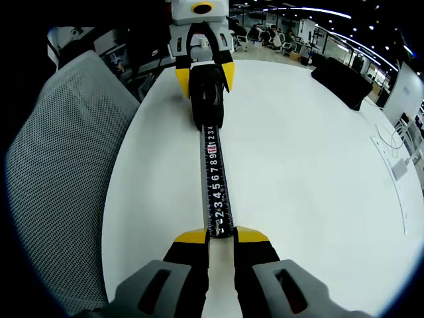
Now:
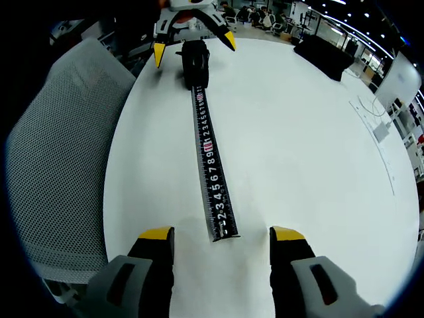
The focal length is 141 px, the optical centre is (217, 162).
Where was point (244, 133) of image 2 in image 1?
[264, 197]
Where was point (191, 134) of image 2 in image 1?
[198, 195]
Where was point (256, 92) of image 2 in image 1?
[278, 135]
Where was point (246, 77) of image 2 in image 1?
[265, 113]
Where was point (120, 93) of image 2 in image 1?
[122, 117]
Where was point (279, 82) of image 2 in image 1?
[302, 119]
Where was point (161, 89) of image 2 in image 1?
[166, 120]
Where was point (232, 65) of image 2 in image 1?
[249, 96]
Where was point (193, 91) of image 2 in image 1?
[203, 131]
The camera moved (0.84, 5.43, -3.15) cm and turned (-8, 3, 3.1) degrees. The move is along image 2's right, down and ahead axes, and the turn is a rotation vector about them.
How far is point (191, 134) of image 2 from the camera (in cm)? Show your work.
Same point in image 1: (198, 195)
Lens distortion: small
Corrected for the turn = (198, 195) rotated by (8, -3, -3.1) degrees = (192, 176)
Disparity in y = 176 - 134 = 42 px
Pixels from centre = 176 - 162 = 14 px
Depth = (focal length * move down - pixels from centre * move ahead) / disparity = (141 * 5.43 - 14 * (-3.15)) / 42 = (765.63 - (-44.1)) / 42 = 809.73 / 42 = 19.3 cm
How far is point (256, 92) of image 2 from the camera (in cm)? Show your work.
Same point in image 1: (278, 135)
Lens distortion: too large to triangulate
Estimated depth ~ 22.7 cm
